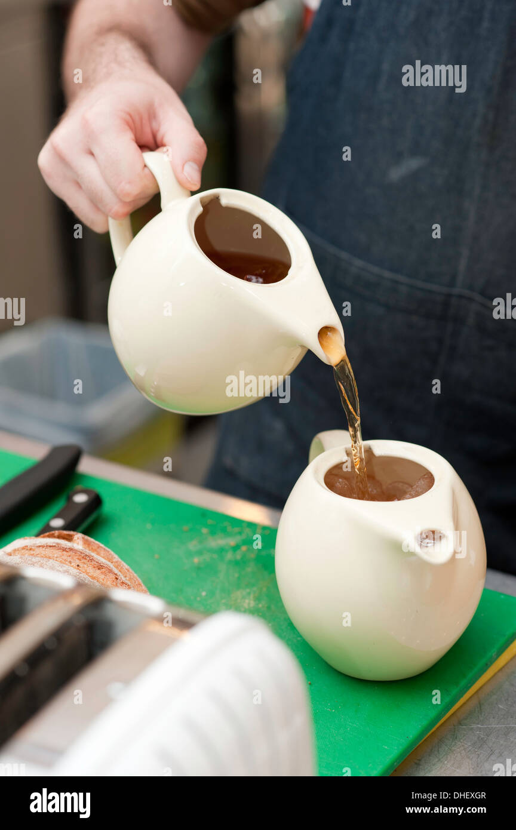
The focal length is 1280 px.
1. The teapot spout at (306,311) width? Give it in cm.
3.3 centimeters
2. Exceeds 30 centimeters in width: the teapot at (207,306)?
No
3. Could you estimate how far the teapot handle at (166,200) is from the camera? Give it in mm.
785 millimeters
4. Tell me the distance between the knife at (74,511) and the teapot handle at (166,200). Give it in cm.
23.6 centimeters
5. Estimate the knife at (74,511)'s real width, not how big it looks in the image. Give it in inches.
0.9 inches
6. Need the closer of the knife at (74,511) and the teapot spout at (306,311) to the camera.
The teapot spout
